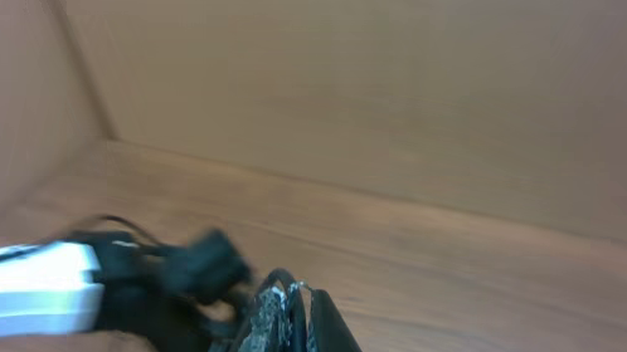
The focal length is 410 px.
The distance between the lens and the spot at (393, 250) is 746 millimeters.
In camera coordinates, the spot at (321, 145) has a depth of 852 millimeters.
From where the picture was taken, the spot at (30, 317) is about 300 millimeters away.
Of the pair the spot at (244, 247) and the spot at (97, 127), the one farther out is the spot at (97, 127).
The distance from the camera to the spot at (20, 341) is 688 millimeters.
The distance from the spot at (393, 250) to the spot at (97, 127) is 905 millimeters.
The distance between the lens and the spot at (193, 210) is 892 millimeters.
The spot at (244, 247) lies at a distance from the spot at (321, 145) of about 258 millimeters.
